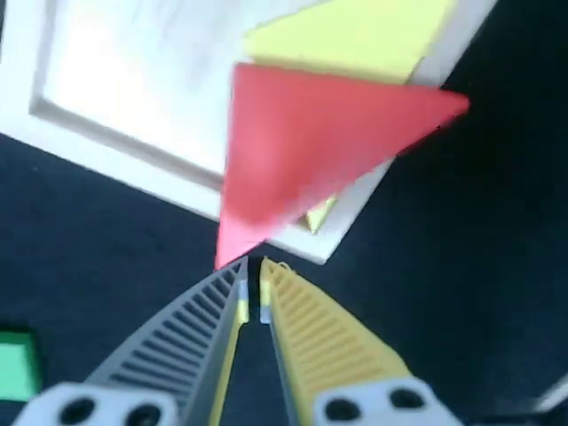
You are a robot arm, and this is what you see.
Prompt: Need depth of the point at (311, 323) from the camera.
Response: 100 millimetres

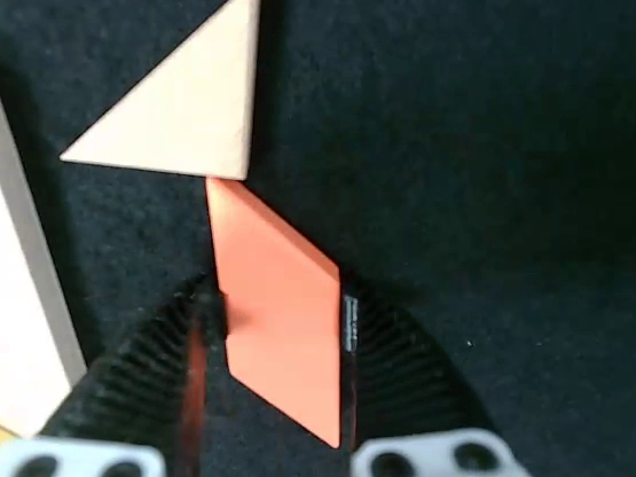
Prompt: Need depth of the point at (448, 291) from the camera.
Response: 114 millimetres

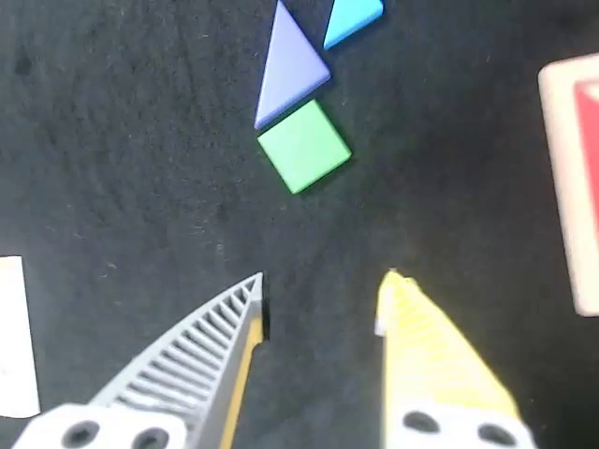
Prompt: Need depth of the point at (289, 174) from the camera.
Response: 228 millimetres

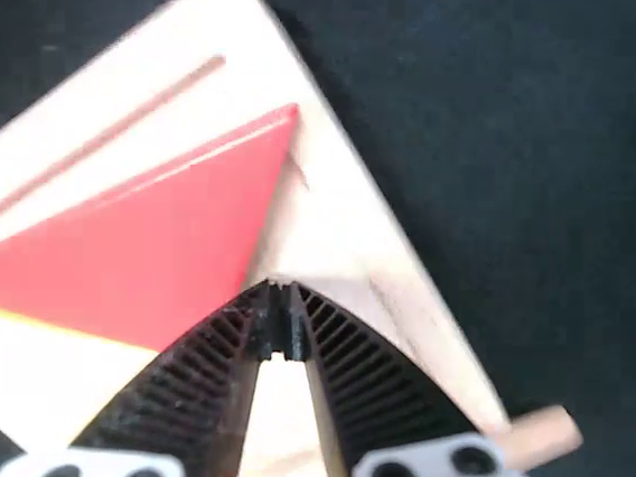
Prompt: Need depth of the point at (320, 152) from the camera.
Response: 110 millimetres

